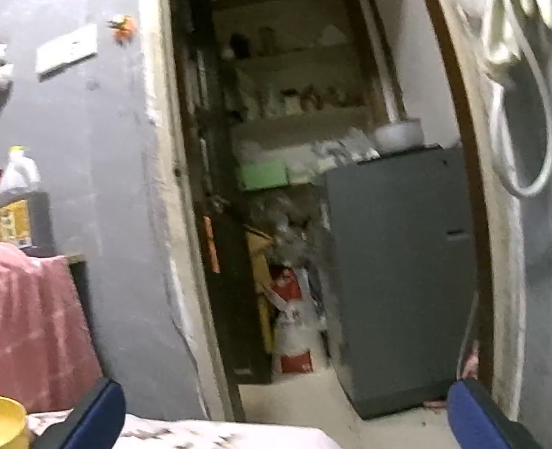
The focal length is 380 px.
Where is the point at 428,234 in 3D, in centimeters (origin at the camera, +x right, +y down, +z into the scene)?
(47.5, 2.3, 111.0)

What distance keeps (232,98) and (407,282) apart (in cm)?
142.4

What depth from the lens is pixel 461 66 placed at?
2.510 feet

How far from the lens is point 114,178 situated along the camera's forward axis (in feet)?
2.513

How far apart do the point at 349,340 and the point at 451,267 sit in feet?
1.329

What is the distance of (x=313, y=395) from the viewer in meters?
1.417

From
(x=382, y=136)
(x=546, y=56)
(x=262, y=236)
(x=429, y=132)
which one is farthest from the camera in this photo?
(x=262, y=236)

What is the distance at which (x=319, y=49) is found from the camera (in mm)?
1977

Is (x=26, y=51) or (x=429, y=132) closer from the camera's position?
(x=26, y=51)

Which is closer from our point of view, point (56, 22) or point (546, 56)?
point (546, 56)

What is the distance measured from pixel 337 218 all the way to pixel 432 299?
1.321 ft

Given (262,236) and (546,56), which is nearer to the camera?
(546,56)

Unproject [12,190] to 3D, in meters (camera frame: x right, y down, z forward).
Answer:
(-0.530, -0.089, 0.625)

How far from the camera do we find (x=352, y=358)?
3.699ft

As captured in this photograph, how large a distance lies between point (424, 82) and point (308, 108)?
2.453ft

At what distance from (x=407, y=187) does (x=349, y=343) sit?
52.3 centimetres

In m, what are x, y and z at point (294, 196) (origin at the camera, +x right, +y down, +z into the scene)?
(0.092, -0.142, 1.933)

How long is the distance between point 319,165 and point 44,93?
156.9 cm

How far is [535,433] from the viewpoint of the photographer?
0.721 m

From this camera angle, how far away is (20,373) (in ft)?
1.547

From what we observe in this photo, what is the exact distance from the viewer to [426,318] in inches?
43.70

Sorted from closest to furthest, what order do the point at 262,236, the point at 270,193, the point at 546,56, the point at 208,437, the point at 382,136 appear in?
the point at 208,437
the point at 546,56
the point at 382,136
the point at 262,236
the point at 270,193

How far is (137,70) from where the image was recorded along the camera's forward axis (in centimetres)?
76.1
